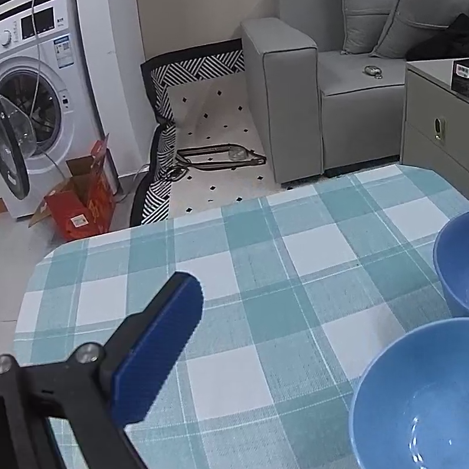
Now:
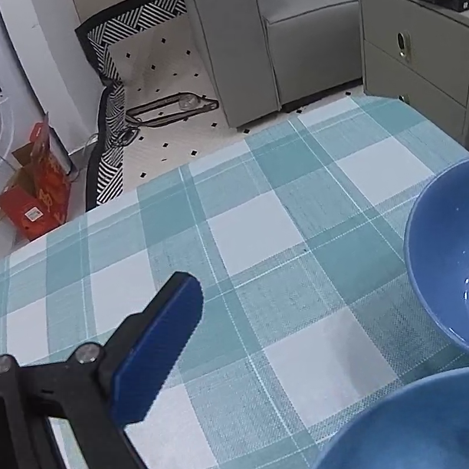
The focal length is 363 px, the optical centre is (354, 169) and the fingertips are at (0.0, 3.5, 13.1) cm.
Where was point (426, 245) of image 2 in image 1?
[446, 263]
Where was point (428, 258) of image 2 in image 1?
[448, 272]
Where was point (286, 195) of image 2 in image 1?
[344, 228]
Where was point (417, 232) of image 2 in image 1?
[440, 253]
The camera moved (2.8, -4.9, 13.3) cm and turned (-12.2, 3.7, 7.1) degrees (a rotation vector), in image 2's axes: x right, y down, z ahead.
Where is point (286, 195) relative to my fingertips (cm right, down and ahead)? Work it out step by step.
In image 1: (344, 228)
Lens distortion: small
With the camera's turn undone = (344, 228) rotated by (12.2, -3.7, -7.1) degrees = (323, 153)
Disparity in y = 153 - 195 = -42 px
Pixels from centre = 153 - 169 = -16 px
Depth = (focal length * move down - pixels from centre * move ahead) / disparity = (363 * (-4.9) - (-16) * 13.3) / (-42) = (-1778.7 - (-212.8)) / (-42) = -1565.9 / (-42) = 37.3 cm
Right of the camera = (x - centre x) * depth / focal length = (286 - 354) * 37.3 / 363 = -7.0 cm
Down from the camera = (y - centre y) * depth / focal length = (195 - 169) * 37.3 / 363 = 2.7 cm
From the fingertips = (right, down, depth) - fingertips = (-7.0, 2.7, 37.3) - (0.0, 3.5, 13.1) = (-7.0, -0.8, 24.2) cm
Between the fingers? no
